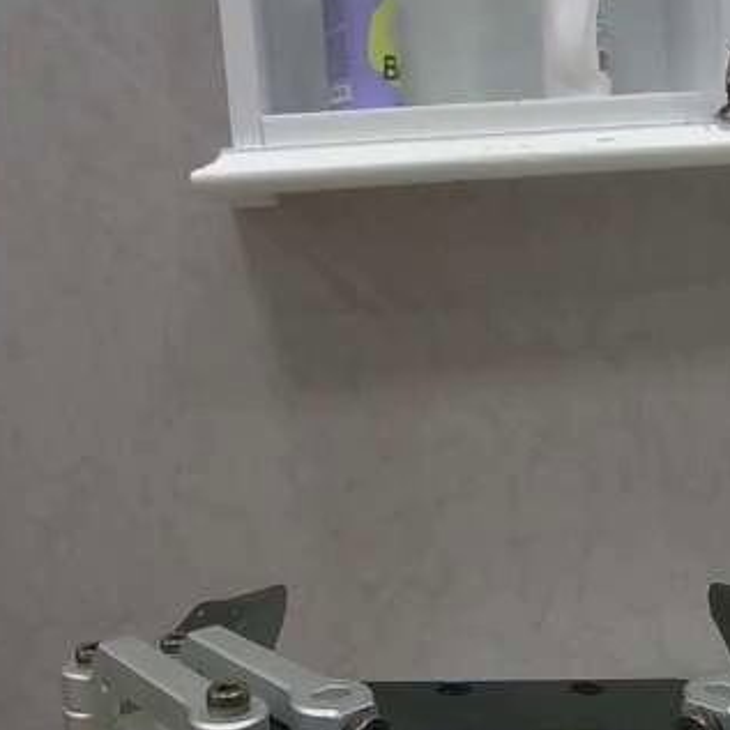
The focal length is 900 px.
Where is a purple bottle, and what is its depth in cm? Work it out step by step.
Position in the image: (360, 3)
Endpoints: (322, 9), (394, 5)
Apparent size = √((394 − 322)² + (9 − 5)²) = 72 px
Actual size ≈ 4.2 cm
Depth = focal length × actual size / apparent size = 900 × 4.2 / 72 = 52.5 cm
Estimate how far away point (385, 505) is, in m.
0.626
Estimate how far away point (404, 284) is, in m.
0.607
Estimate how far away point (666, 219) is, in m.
0.613
